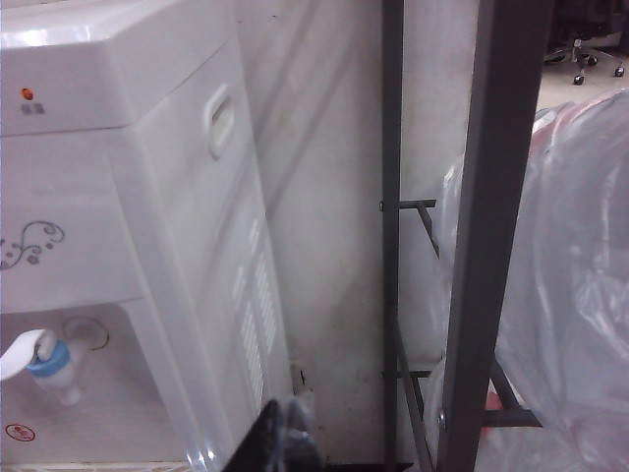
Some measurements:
Tell me the distance from the viewpoint to the dark metal rack @ 491,197. A rough figure will do. Answer: 9 in
left or right to line up w/ the blue-collared tap @ 48,363? Answer: left
Along the approach vector, what's the offset from the TCP to the blue-collared tap @ 48,363? A rough figure will do. Answer: 5 in
